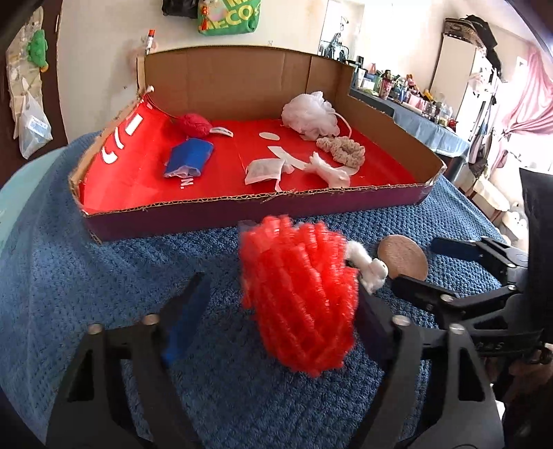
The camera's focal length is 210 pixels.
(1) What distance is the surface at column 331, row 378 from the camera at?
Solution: 0.09 metres
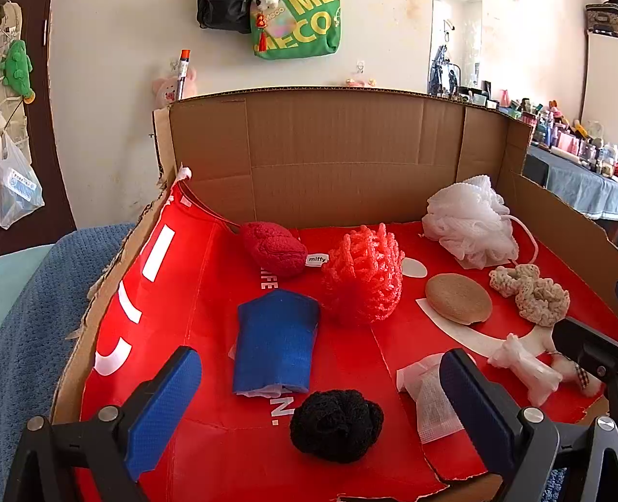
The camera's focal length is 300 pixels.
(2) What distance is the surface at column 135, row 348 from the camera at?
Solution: 0.13 metres
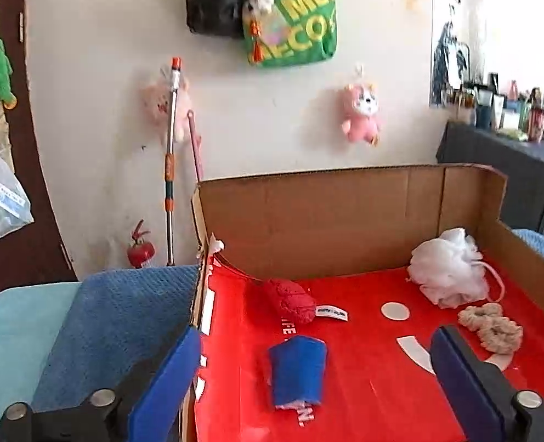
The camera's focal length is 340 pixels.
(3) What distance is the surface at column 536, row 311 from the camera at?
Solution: 0.27 metres
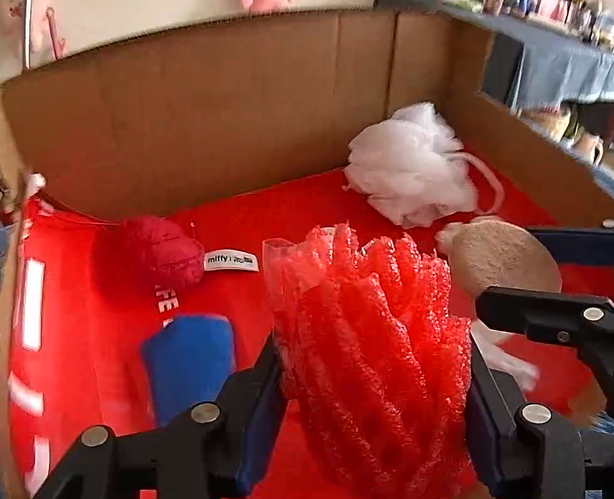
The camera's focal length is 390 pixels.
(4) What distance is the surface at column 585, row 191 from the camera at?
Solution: 0.21 metres
